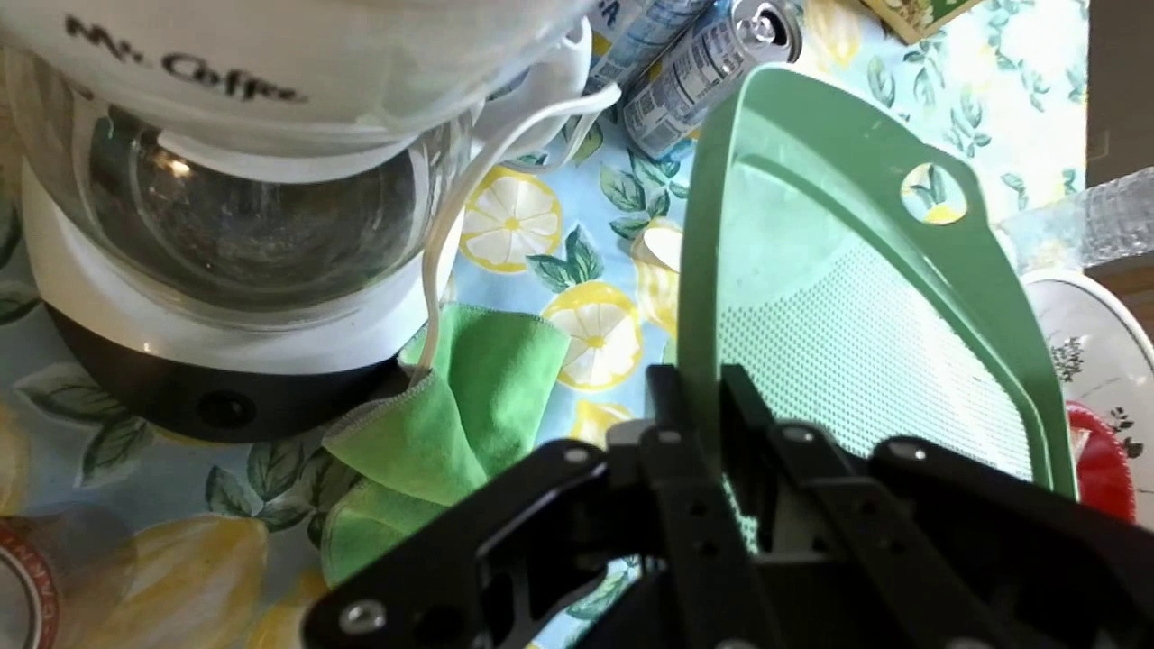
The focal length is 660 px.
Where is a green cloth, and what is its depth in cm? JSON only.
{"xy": [435, 438], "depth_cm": 30.7}
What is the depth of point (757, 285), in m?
0.212
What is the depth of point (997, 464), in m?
0.247
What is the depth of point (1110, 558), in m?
0.093
